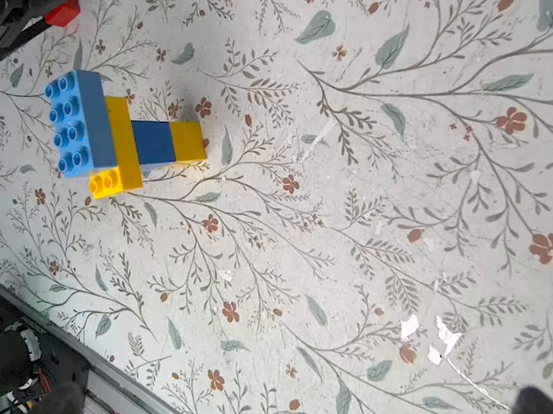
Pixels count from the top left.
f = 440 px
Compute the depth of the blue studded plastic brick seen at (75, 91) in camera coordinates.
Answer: 11.3 inches
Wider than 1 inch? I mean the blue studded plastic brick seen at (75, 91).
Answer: yes
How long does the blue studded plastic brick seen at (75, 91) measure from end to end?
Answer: 2.5 inches
